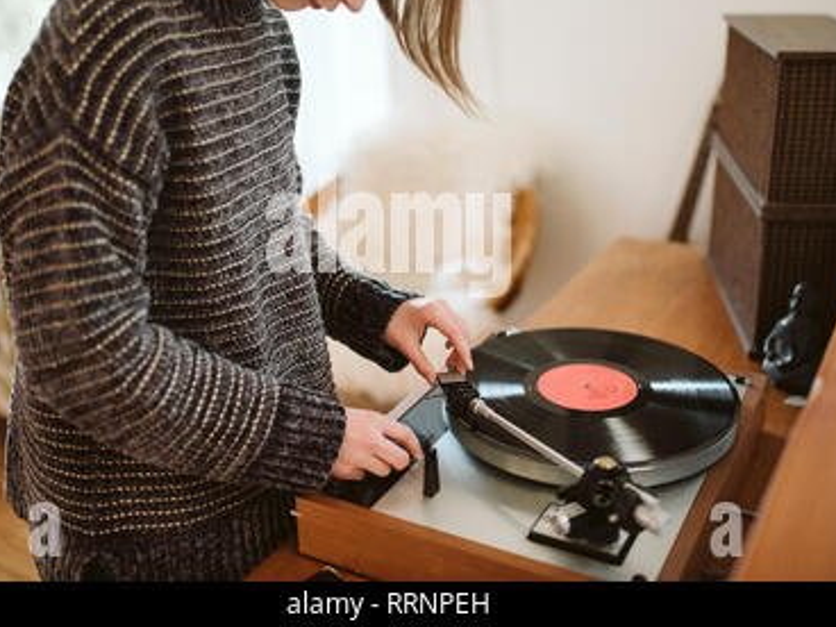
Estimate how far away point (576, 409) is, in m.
0.911
